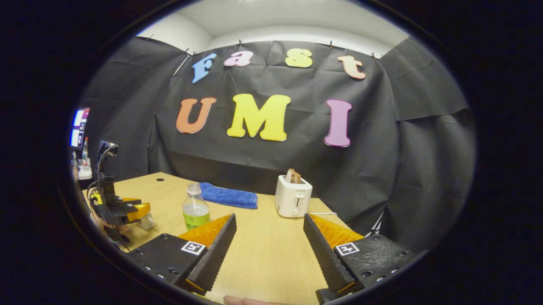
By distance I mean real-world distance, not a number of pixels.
### How far does the point at (181,157) sit from the point at (356,78)? No need to be exact.
1326 mm

### Work out how far the point at (262,244) is from the point at (345,133). No need to be exact.
657 mm

### Tell me by how much the point at (345,133) is farther from the camera than the point at (262,244). No need to be exact.
319 mm

### Give me the range from the camera to the point at (356,78). No need to be exact.
633 mm

### Using depth, how far is the point at (277,228) from the point at (375,136)? No need to be exact.
716 mm

